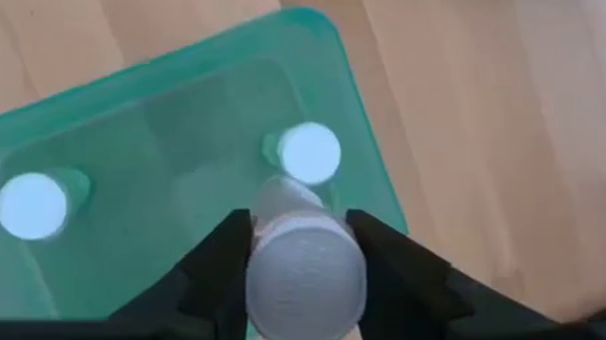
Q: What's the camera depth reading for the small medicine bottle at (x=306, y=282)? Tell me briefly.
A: The camera is 8.6 cm from the small medicine bottle at (x=306, y=282).
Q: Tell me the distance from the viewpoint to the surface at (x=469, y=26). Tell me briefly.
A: About 28.0 cm from the camera.
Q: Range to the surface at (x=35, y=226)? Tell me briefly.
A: 15.8 cm.
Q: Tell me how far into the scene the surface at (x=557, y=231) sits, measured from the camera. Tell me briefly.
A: About 31.1 cm from the camera.
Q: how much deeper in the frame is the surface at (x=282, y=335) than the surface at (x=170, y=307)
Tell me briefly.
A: It's 2.8 cm deeper.
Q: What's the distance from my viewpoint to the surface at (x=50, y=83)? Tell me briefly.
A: 21.2 cm, roughly.
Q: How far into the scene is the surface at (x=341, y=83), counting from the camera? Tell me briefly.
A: Its depth is about 25.9 cm.
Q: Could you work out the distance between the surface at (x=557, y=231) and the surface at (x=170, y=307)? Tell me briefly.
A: About 31.5 cm, straight-line.
